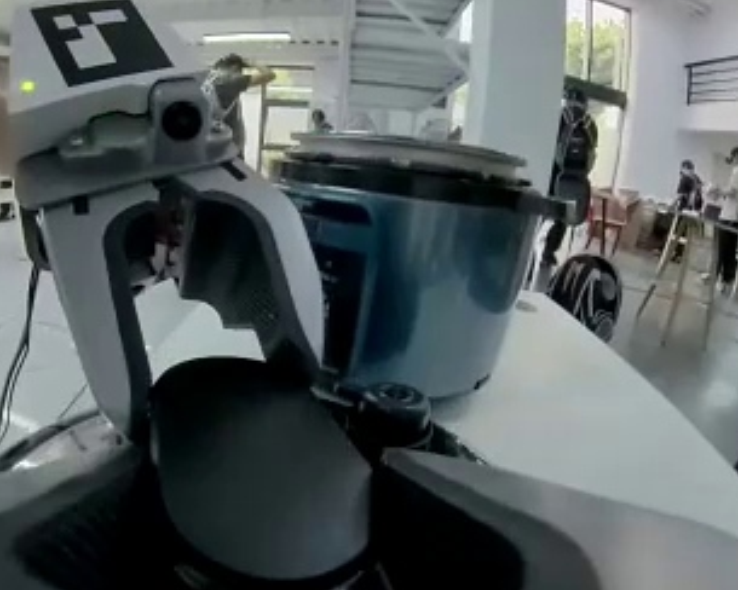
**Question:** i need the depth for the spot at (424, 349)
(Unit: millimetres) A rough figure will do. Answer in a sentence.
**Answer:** The distance between the camera and the spot at (424, 349) comes out to 275mm.

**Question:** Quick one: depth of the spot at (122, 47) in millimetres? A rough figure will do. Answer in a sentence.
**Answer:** The spot at (122, 47) lies at roughly 113mm from the camera.

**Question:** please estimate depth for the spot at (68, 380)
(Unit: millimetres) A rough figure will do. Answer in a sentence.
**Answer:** From where the picture was taken, the spot at (68, 380) is about 1209mm away.

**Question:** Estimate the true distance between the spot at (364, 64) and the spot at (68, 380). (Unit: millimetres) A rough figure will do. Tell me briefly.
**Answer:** Straight-line distance, the spot at (364, 64) to the spot at (68, 380): 2028mm.

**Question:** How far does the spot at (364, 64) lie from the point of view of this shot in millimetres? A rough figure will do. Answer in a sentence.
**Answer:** The spot at (364, 64) appears at a camera distance of 1616mm.

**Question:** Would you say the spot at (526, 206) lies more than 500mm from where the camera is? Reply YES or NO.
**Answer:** NO

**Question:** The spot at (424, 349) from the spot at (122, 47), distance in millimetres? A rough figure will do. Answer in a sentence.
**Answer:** The direct distance between the spot at (424, 349) and the spot at (122, 47) works out to 261mm.

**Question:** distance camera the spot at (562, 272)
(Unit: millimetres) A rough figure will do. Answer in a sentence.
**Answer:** The distance from the camera to the spot at (562, 272) is 1756mm.

